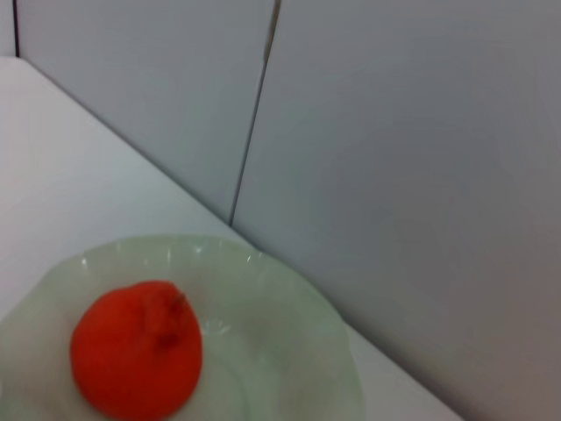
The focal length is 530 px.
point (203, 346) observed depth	39.2 centimeters
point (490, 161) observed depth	33.2 centimeters
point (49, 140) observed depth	56.2 centimeters
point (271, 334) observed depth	39.5 centimeters
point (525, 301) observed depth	34.6 centimeters
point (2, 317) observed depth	37.9 centimeters
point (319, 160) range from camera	42.1 centimeters
